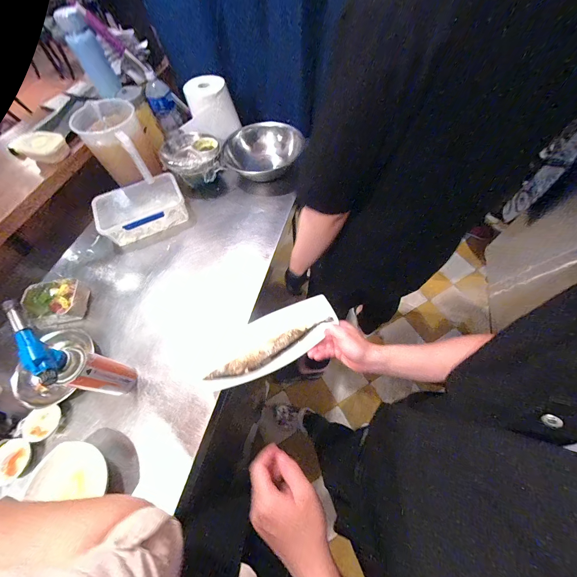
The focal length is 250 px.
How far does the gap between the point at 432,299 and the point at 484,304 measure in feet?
0.93

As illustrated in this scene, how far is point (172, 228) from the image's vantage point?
31.24 inches

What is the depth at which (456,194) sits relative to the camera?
533 mm

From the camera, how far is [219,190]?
838 millimetres

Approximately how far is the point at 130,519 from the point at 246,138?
36.62 inches

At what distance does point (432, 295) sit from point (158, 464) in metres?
1.46

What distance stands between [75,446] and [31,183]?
68.9cm

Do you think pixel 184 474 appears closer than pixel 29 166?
Yes

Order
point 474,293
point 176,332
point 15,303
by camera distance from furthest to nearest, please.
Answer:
point 474,293
point 176,332
point 15,303

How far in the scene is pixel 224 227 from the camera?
2.544 feet

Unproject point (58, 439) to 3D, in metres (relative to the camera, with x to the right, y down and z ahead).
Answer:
(-0.467, 0.307, 0.515)

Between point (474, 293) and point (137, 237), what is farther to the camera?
point (474, 293)

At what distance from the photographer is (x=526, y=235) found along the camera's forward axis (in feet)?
4.45

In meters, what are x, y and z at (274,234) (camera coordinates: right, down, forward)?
(-0.040, -0.159, 0.743)

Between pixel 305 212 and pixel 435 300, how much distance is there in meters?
1.23

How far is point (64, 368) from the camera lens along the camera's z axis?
1.381 feet

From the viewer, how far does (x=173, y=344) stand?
0.62 metres

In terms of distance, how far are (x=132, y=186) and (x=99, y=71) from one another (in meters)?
0.35

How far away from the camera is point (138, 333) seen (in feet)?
2.09

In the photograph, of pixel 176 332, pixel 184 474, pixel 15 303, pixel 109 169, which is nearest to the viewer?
pixel 15 303

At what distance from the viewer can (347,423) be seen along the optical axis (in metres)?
1.19

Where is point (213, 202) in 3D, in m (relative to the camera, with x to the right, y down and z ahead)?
(-0.246, -0.281, 0.831)
